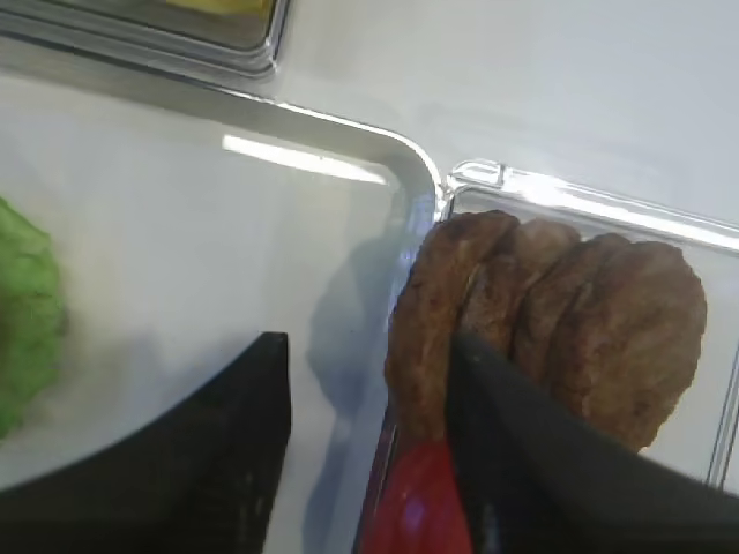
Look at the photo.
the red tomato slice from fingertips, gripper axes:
right 2 centimetres, down 9 centimetres and forward 5 centimetres
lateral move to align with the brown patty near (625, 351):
right 10 centimetres
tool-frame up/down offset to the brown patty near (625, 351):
down 5 centimetres
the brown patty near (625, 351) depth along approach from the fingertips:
9 centimetres
